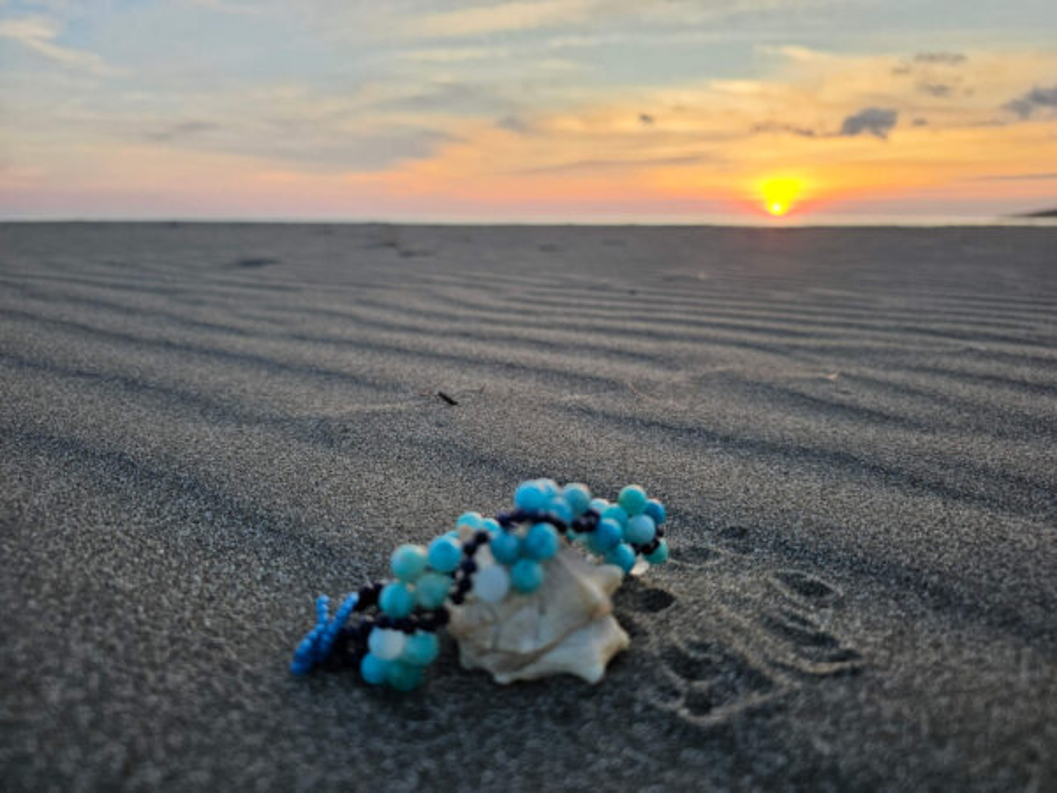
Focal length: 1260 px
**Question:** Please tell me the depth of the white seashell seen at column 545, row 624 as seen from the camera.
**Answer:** approx. 15 inches

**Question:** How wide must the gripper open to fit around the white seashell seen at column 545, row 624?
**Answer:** approx. 2 inches

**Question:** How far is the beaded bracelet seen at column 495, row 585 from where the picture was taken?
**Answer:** approx. 14 inches

